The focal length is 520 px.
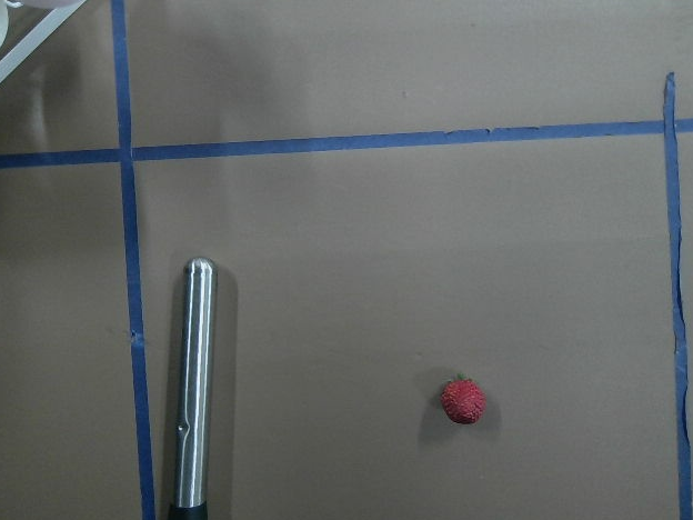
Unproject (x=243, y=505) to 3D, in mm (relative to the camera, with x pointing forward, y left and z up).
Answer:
(379, 75, -180)

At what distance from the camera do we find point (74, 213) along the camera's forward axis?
14.76 inches

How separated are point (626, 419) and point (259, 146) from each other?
1.105ft

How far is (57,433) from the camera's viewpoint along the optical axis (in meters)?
0.377

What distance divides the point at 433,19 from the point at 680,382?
0.323 m

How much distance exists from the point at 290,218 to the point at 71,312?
0.570 ft

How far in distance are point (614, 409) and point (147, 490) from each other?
0.349 meters

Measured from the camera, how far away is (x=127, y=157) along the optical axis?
1.230 ft

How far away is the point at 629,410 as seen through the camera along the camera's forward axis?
381 mm

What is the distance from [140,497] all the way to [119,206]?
214 mm

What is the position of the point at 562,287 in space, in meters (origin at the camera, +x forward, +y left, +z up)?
(0.379, -0.158, -0.020)

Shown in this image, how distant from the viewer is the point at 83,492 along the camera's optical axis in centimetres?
37.8

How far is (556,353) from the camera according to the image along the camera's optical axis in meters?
0.380

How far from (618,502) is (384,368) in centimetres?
20.0

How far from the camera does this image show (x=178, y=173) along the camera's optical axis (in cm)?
37.5

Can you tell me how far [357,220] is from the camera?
0.377 metres

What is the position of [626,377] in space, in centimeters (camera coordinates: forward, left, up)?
(38.0, -20.7, -8.6)

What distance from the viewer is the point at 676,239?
0.380 metres
